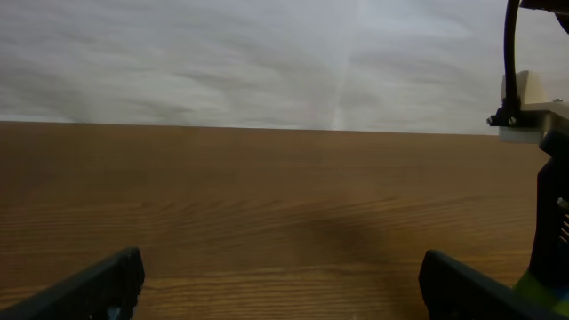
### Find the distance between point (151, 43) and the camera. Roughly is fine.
approx. 0.54 meters

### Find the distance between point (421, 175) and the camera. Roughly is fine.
approx. 0.54 meters

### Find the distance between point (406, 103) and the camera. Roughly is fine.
approx. 0.68 meters

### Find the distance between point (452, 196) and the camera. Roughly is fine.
approx. 0.48 meters

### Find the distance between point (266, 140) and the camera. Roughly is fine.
approx. 0.61 meters

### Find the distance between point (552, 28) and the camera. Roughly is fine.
approx. 0.64 meters

